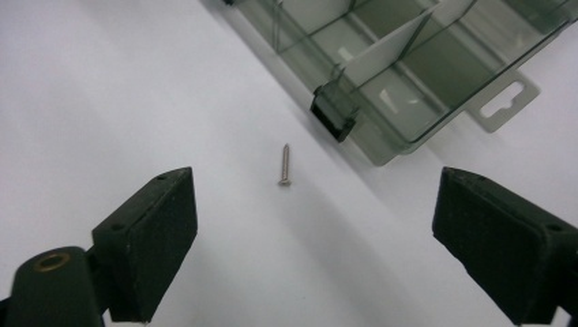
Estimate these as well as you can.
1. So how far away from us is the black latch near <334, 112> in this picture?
Around 14.9cm
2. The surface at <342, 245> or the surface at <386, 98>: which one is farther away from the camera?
The surface at <386, 98>
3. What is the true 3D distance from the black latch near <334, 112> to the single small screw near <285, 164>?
Around 4.0cm
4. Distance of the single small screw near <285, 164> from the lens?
Around 16.5cm
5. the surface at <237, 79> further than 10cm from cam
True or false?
True
